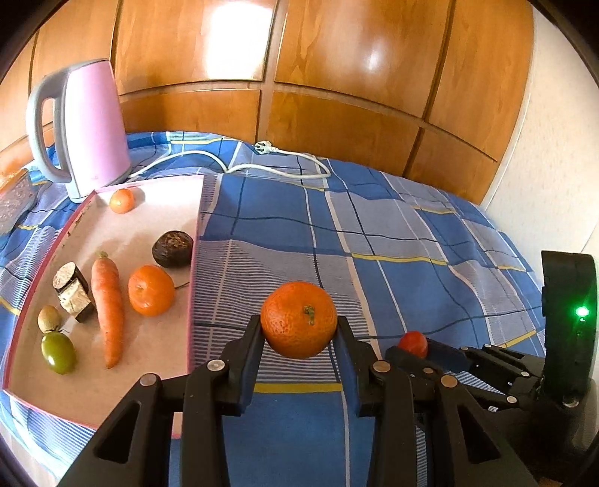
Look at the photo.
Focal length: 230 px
Please report the distance between the lens and the small orange fruit @ <122, 200>. Round it. Reply in plain English.
9 inches from the camera.
Find the depth of the spot at <218, 189>. Round it. Reply in plain English.
That's 12 inches.
So how far away from us is the carrot @ <108, 311> in this picture? Round it. Reply in plain English.
Estimated at 5 inches.
Determine the distance from the spot at <483, 220> to the spot at <397, 232>. Round it. Reply in plain English.
It's about 15 inches.
I need the depth offset of the spot at <208, 144> relative to the dark avocado @ <172, 249>, please. Round it. Reply in plain English.
Looks like 9 inches.
Looking at this photo, is the orange mandarin @ <298, 324> or the pink tray @ <194, 259> farther from where the picture was taken? Reply in plain English.
the pink tray
How far from the camera would you say the spot at <461, 274> is? Round it. Reply in plain English.
The spot at <461, 274> sits about 11 inches away.
closest to cam between the spot at <483, 220> and the spot at <298, 368>? Reply in plain English.
I'd say the spot at <298, 368>.
